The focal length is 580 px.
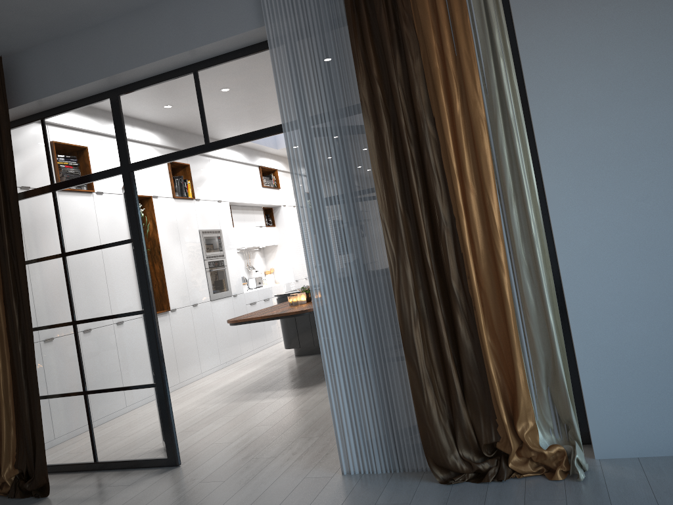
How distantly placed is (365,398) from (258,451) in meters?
1.20

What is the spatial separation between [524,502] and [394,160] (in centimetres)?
178

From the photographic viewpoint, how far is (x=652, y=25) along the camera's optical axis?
112 inches

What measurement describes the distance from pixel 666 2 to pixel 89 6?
130 inches

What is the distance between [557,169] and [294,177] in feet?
4.77

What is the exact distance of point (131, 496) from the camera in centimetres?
361

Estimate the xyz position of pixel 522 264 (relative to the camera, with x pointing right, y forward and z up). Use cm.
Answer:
(96, 299, -14)

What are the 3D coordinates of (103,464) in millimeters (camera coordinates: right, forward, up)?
(-1706, 4267, -1664)

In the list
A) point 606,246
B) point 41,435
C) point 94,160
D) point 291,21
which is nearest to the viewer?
point 606,246

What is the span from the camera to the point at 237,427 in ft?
15.8

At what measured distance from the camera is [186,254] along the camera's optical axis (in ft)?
25.4

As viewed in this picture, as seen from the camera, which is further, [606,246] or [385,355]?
[385,355]

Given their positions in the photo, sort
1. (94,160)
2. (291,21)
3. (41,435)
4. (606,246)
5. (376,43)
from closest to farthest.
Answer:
(606,246) → (376,43) → (291,21) → (41,435) → (94,160)

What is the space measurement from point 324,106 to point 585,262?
1.65 m

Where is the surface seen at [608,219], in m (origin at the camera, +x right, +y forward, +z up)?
(1.37, 2.94, 0.09)

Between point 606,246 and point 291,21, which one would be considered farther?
point 291,21

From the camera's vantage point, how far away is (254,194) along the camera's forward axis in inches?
392

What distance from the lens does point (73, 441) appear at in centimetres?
436

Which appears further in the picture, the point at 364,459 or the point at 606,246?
the point at 364,459

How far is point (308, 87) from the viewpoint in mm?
3394

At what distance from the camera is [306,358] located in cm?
770

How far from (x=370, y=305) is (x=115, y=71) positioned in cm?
232

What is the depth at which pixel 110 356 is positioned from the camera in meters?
4.24
